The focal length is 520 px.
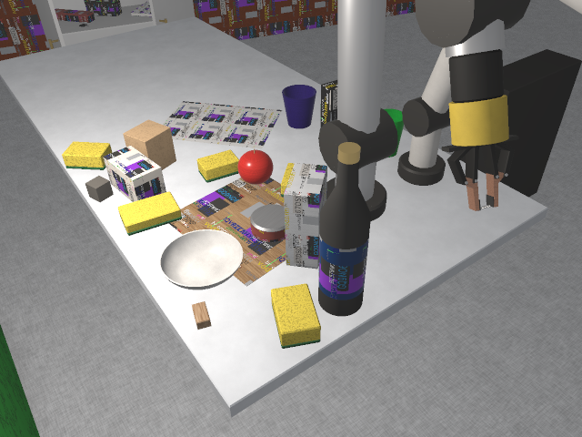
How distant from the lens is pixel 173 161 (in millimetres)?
1230

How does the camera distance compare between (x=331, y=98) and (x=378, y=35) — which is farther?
(x=331, y=98)

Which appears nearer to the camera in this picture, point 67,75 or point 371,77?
point 371,77

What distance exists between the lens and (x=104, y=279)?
1947 mm

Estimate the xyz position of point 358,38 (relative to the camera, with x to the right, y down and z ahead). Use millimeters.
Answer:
(111, -293, 841)

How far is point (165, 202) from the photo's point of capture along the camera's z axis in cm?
106.6

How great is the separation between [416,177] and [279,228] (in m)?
0.347

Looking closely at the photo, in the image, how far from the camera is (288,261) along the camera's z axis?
0.945 m

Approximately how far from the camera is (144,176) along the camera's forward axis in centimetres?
106.7

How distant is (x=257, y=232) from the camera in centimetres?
99.3

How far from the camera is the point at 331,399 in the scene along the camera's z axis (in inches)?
60.51

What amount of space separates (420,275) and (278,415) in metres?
0.788

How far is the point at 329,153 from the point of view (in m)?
0.990

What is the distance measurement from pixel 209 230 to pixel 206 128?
469 millimetres

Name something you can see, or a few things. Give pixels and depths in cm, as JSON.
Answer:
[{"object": "cup", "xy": [299, 107], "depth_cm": 130.3}, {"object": "sponge", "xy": [218, 166], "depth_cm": 115.6}, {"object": "cube", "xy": [99, 188], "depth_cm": 110.1}]

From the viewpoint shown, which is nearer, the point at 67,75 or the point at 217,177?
the point at 217,177

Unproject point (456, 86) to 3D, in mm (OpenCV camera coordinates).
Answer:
(233, -185, 724)

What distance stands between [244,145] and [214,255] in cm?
40.9
